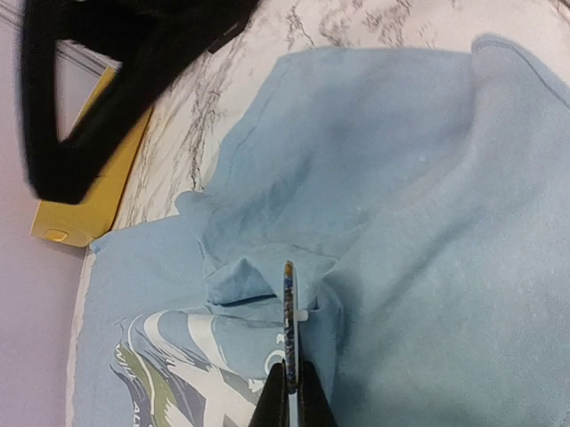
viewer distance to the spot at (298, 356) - 8.6 centimetres.
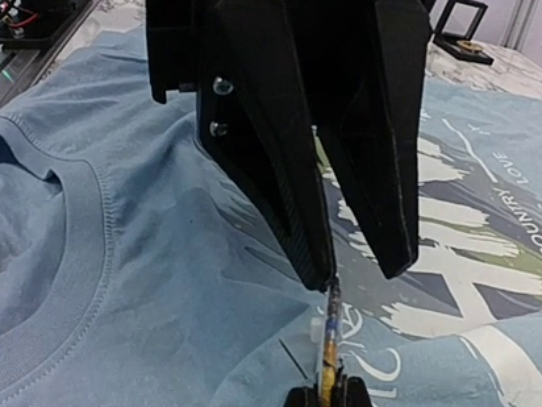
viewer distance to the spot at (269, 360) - 16.4 centimetres.
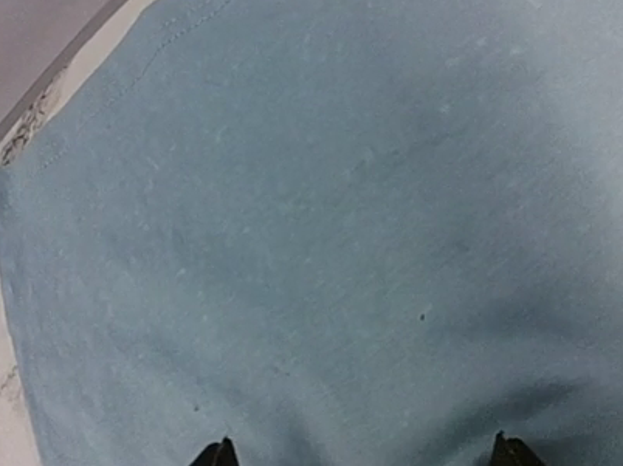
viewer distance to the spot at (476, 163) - 10.7 centimetres.
